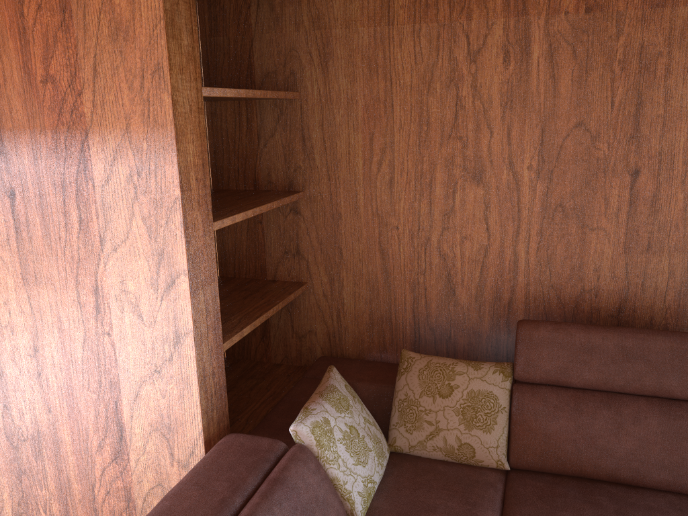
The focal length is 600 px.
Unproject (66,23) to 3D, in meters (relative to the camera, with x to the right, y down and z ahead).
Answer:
(-0.75, -0.62, 1.55)

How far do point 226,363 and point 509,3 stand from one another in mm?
1809

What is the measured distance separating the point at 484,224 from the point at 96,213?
1.31m

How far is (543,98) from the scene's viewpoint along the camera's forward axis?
2.02 m

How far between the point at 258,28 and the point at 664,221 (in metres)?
1.61

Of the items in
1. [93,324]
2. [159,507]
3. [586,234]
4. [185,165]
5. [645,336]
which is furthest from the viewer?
[586,234]

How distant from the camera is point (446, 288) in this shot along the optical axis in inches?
90.0

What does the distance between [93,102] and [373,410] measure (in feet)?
4.56

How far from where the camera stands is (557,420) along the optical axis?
6.35 ft

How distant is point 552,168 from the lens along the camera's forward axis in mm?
2065

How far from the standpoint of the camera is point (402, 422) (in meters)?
2.05

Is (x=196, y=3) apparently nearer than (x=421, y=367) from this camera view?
No

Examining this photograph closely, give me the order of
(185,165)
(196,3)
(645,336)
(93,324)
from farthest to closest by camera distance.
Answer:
(196,3)
(645,336)
(93,324)
(185,165)

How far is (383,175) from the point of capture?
7.40ft

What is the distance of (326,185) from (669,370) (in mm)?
1356

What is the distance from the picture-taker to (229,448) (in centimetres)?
166

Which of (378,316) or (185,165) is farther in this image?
(378,316)

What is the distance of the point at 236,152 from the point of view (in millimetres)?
2420

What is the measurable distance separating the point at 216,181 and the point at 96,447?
112 centimetres

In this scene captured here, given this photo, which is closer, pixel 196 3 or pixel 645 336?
pixel 645 336

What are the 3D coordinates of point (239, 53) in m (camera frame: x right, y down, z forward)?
(-0.44, -0.81, 2.31)

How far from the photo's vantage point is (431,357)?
2.12 m

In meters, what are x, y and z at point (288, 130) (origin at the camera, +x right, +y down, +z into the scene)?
(-0.25, -0.51, 2.33)
